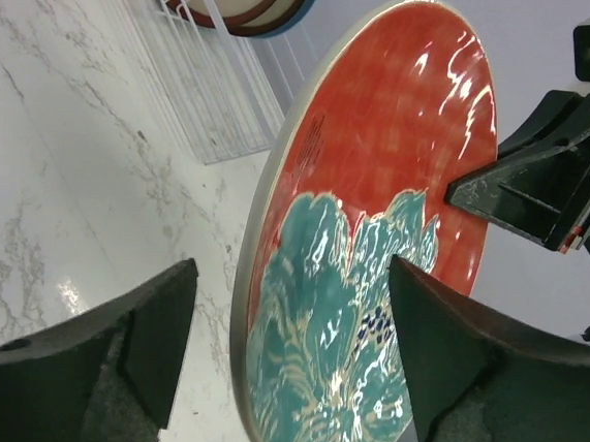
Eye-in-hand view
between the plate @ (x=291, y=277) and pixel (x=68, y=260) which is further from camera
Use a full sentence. Between pixel (x=68, y=260) and the plate @ (x=291, y=277), the one that lies farther from the camera is pixel (x=68, y=260).
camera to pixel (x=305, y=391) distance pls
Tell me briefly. Pixel (x=305, y=391) has a depth from the camera of 15.9 cm.
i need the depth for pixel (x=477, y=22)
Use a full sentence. The estimated depth of pixel (x=477, y=22) from the camera is 69.1 cm.
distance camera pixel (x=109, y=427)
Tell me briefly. Pixel (x=109, y=427) sits 8.5 cm from the camera.
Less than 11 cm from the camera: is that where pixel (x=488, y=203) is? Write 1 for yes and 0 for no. 0
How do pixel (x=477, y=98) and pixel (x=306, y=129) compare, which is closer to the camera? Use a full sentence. Of pixel (x=477, y=98) and pixel (x=306, y=129), the lower depth value goes to pixel (x=306, y=129).
